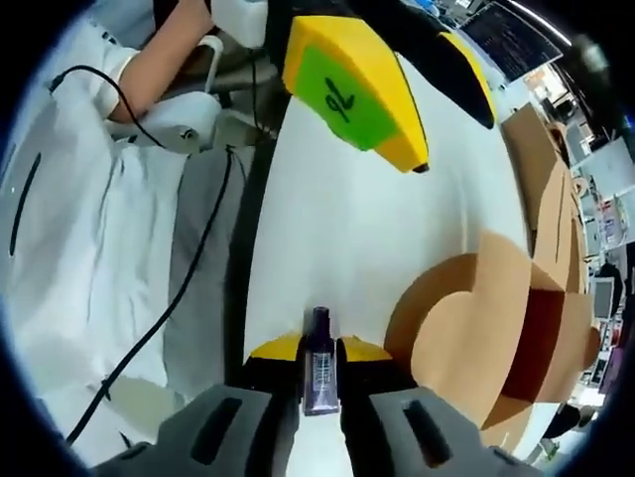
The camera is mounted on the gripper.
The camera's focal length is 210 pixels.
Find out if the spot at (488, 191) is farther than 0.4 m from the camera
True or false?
false
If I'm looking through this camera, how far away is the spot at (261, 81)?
about 0.502 m
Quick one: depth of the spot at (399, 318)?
about 0.120 m
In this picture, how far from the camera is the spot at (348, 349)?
about 0.091 m
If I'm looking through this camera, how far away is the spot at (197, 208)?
about 0.234 m
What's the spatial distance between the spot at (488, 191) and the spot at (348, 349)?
about 0.220 m
